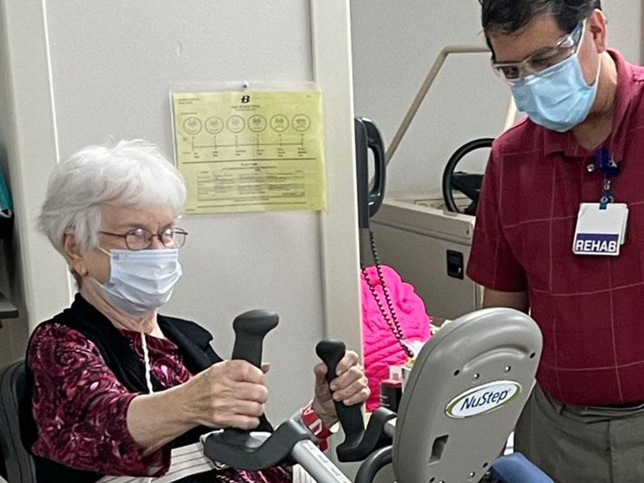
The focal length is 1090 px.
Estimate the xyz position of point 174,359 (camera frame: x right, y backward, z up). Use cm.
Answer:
(-24, -183, -19)

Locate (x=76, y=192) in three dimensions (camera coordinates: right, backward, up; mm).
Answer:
(-376, -1729, 75)

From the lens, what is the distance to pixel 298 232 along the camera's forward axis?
2.21 m

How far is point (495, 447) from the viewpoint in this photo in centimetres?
132

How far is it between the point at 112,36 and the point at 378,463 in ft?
3.41

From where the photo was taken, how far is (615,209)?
1.76 metres

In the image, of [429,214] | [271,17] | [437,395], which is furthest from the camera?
[429,214]

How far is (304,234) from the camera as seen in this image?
2.22 meters

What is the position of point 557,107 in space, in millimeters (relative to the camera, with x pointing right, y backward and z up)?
(389, -1770, 223)

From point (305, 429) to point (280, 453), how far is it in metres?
0.05

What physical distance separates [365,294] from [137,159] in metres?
0.92

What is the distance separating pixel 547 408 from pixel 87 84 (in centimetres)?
104

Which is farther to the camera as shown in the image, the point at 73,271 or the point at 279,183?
the point at 279,183

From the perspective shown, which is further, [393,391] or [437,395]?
[393,391]

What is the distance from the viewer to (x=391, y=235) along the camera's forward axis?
11.8 feet

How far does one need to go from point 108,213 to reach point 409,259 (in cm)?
182

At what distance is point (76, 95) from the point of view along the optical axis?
207 cm

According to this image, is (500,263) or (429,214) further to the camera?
(429,214)

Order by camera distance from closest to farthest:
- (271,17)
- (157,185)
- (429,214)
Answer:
1. (157,185)
2. (271,17)
3. (429,214)

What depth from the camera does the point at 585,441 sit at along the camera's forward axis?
6.18 ft

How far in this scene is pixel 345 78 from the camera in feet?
7.16

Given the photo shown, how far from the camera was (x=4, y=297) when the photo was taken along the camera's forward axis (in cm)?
245

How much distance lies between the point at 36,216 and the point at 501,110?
269cm
